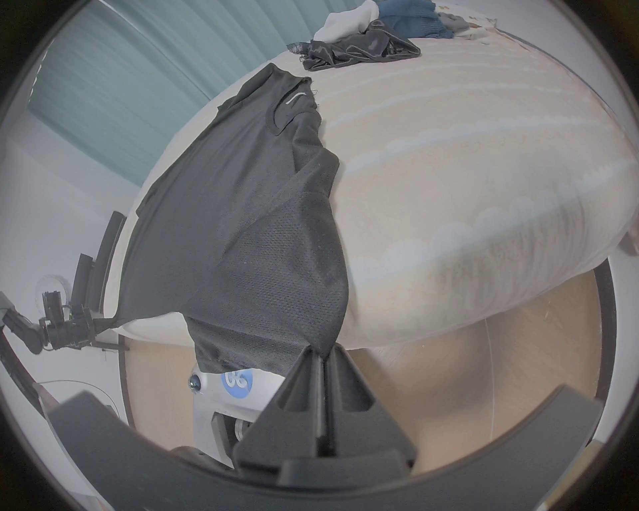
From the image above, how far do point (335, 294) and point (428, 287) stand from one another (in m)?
0.051

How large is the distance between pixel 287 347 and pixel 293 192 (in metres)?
0.096

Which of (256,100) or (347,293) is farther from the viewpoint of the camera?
(256,100)

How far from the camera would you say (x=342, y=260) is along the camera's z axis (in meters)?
0.097

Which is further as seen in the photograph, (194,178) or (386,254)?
(194,178)

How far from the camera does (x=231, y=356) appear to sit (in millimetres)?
120

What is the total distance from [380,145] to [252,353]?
0.589 ft

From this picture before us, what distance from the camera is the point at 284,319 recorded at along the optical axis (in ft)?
0.290

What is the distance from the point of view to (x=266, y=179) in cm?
15.4

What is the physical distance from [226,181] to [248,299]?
165mm

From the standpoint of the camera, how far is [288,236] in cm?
9.6

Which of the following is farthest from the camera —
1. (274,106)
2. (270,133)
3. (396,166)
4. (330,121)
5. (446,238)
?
(274,106)

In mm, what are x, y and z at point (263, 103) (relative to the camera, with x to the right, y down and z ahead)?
(-100, -272, 239)

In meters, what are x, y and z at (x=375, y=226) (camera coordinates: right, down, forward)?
(0.033, -0.017, 0.098)

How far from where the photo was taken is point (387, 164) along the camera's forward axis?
0.108 metres

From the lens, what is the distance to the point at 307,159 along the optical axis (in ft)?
0.402

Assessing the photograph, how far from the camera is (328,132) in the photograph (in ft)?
0.473

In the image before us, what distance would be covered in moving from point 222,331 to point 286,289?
72 millimetres

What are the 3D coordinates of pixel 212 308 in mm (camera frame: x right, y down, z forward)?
(-81, 40, 115)

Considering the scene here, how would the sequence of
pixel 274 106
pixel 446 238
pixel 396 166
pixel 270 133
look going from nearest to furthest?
pixel 446 238
pixel 396 166
pixel 270 133
pixel 274 106

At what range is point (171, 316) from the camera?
16.6cm

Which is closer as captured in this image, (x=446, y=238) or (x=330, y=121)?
(x=446, y=238)

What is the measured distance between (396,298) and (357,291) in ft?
0.073
